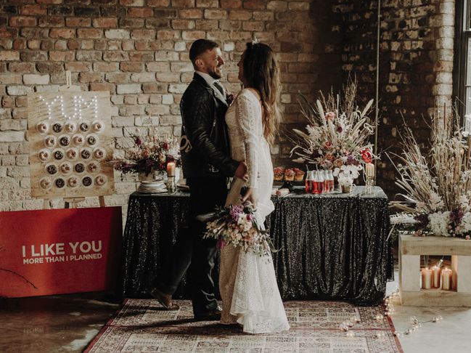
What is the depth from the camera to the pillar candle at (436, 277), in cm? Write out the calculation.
Edges: (436, 265), (436, 288)
Real size across the line of sight ~ 15.7 cm
Size in the image = 288 - 265 = 23 px
Focal length ~ 680 px
Depth = focal length * real size / size in the image = 680 * 15.7 / 23 = 464.2 cm
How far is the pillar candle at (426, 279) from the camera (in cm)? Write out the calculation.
Edges: (426, 267), (426, 289)
Real size across the line of sight ~ 14.9 cm
Size in the image = 289 - 267 = 22 px
Depth = focal length * real size / size in the image = 680 * 14.9 / 22 = 460.5 cm
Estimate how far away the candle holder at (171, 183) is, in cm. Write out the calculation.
Edges: (170, 176), (172, 193)
Real size across the line of sight ~ 12.0 cm
Size in the image = sqrt((172 - 170)**2 + (193 - 176)**2) = 17 px
Depth = focal length * real size / size in the image = 680 * 12.0 / 17 = 480.0 cm
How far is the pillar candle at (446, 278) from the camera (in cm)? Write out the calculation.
Edges: (446, 267), (445, 290)
Real size across the line of sight ~ 15.6 cm
Size in the image = sqrt((446 - 445)**2 + (290 - 267)**2) = 23 px
Depth = focal length * real size / size in the image = 680 * 15.6 / 23 = 461.2 cm
